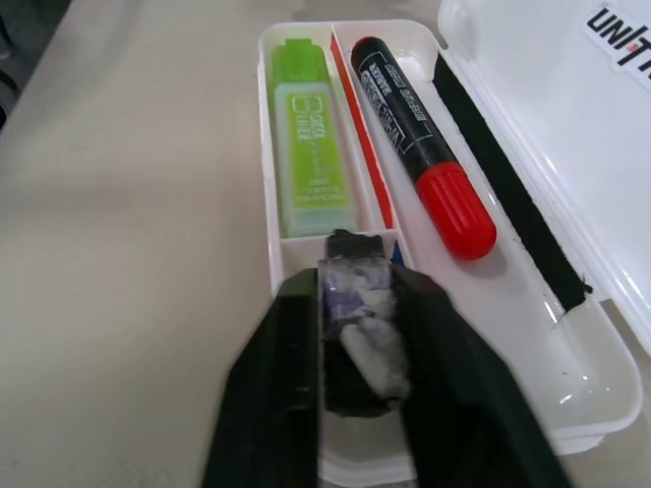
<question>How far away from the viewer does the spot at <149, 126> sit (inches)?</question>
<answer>approx. 7.1 in</answer>
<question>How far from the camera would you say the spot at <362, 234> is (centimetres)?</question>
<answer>approx. 10.7 cm</answer>
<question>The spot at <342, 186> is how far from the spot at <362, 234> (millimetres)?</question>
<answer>approx. 34 mm</answer>
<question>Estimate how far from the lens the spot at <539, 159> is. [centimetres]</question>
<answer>approx. 14.4 cm</answer>
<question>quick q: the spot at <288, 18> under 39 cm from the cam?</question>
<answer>yep</answer>
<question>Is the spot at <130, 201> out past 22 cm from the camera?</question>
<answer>nope</answer>
